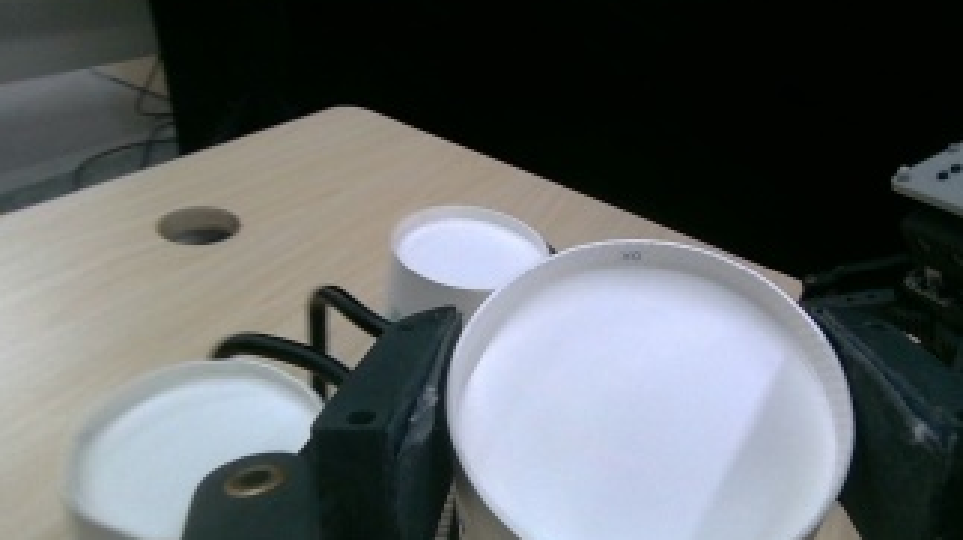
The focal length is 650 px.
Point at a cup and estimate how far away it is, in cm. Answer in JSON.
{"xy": [651, 416], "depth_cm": 8.4}
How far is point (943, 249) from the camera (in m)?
0.277
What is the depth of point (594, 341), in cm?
8.9
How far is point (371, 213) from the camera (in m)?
0.491
